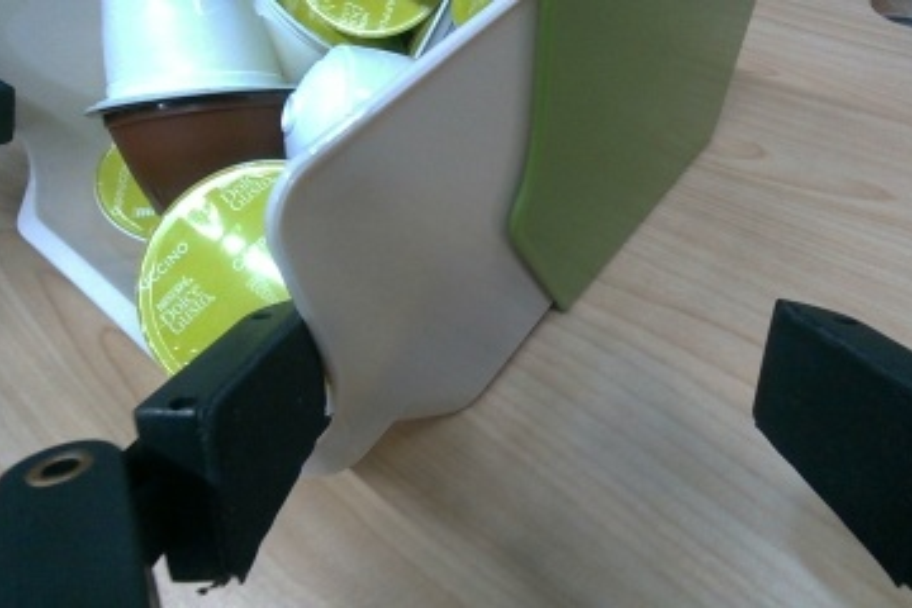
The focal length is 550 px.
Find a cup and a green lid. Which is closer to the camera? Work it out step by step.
Cup: at (183, 138), depth ≈ 12.7 cm
Green lid: at (209, 272), depth ≈ 9.6 cm
Depths: 9.6 < 12.7
Closer to the camera: green lid
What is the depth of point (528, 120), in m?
0.114
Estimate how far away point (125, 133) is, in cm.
12.7
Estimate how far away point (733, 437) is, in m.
0.162
